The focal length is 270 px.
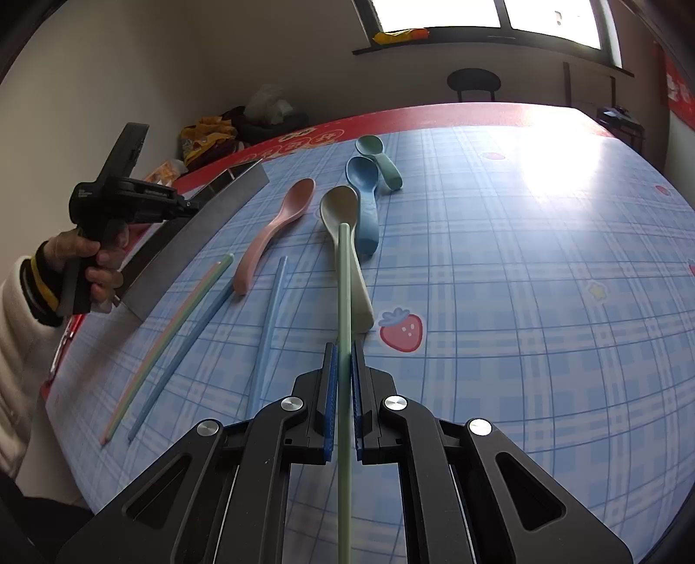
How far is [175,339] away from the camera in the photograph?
203 mm

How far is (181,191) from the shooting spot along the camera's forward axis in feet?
1.996

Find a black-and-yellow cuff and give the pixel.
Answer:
[44,286]

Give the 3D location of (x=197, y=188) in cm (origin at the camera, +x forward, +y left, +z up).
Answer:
(54.2, 34.6, 24.0)

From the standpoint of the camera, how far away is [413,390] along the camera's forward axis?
0.122 metres

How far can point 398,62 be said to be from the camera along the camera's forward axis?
0.874m

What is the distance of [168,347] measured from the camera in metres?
0.198

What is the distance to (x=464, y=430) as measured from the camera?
0.208ft

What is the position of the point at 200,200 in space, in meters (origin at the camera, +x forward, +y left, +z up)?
(0.362, 0.220, 0.137)

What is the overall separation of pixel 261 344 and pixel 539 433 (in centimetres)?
16.4

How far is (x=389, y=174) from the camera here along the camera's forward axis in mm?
248

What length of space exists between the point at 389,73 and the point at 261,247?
1.221m

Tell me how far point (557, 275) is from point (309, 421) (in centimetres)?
16.7

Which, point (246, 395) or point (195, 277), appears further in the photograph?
point (195, 277)

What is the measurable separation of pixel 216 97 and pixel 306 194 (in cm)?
141.4

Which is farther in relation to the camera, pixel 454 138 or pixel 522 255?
pixel 454 138

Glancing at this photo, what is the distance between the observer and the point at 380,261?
0.189 meters

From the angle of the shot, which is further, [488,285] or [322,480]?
[488,285]
